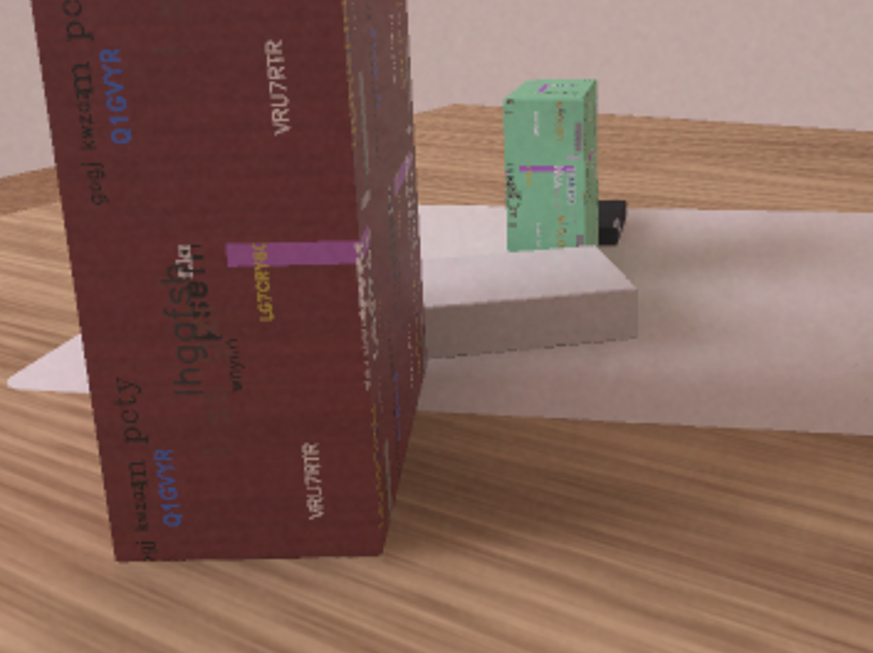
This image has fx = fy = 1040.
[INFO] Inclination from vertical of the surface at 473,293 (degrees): 88°
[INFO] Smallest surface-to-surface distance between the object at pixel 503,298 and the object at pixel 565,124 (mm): 5 mm
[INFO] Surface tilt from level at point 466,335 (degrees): 90°
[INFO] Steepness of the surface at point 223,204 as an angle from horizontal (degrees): 90°
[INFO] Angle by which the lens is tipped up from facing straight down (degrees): 69°
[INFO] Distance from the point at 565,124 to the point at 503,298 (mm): 107 mm
